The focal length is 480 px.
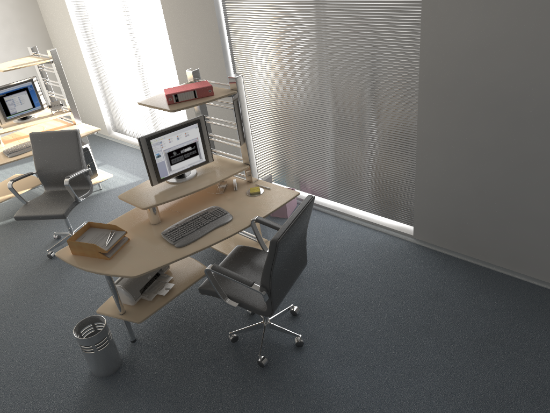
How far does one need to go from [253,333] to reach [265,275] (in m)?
0.88

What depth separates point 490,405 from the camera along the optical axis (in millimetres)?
2680

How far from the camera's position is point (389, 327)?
3.26 m

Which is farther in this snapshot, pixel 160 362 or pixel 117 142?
pixel 117 142

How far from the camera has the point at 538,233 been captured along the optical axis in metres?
3.27

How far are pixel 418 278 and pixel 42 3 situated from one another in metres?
6.03

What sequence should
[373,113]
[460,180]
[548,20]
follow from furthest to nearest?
[373,113], [460,180], [548,20]

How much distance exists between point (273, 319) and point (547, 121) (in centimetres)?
216

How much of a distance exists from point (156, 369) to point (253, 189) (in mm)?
1428

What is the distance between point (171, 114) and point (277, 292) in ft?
11.7

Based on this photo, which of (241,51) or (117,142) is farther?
(117,142)

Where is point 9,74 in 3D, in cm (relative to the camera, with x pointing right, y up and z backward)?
(-360, 179, -647)

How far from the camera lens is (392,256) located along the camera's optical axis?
12.8ft

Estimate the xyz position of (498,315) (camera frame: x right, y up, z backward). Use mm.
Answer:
(1517, -738, -3231)

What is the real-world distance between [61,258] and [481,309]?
113 inches

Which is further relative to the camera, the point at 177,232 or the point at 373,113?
the point at 373,113

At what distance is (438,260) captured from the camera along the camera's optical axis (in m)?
3.79

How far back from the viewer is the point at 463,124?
128 inches

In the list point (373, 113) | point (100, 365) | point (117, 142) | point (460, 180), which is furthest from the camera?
point (117, 142)

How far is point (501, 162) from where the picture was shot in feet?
10.5

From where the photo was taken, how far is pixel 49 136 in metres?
4.37

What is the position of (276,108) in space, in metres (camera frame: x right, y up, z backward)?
(0.02, 0.92, -4.48)

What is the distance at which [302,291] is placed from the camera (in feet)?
12.0
